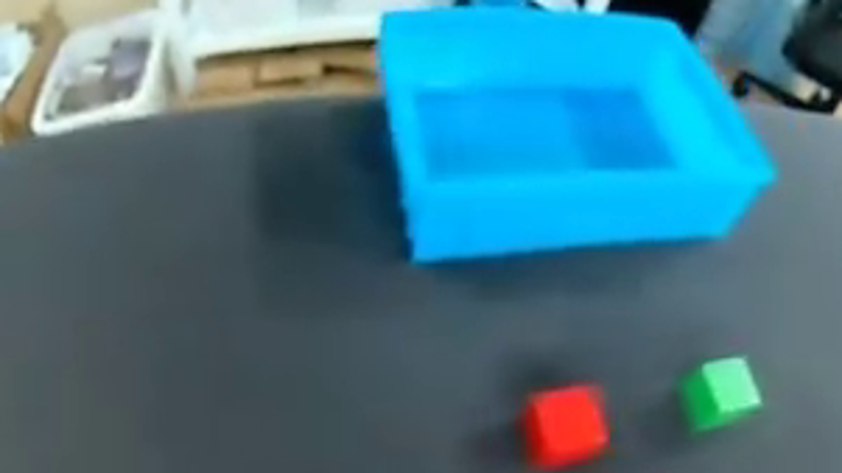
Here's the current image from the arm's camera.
Input: A list of the two items meant to run from right to left was accidentally written left to right. Which item heads that mistaken list, the green cube located at 720,396 or the red cube located at 566,418?
Output: the red cube
Input: Placing ten identical items end to end, which would make the longer row: ten of the blue plastic box located at 546,130 or the red cube located at 566,418?
Output: the blue plastic box
Input: Answer true or false: the red cube located at 566,418 would be the longer one if set beside the blue plastic box located at 546,130.
Output: false
Input: If the green cube located at 720,396 were exchanged with the red cube located at 566,418, would the green cube located at 720,396 have to travel rightward in the camera's view?
Output: no
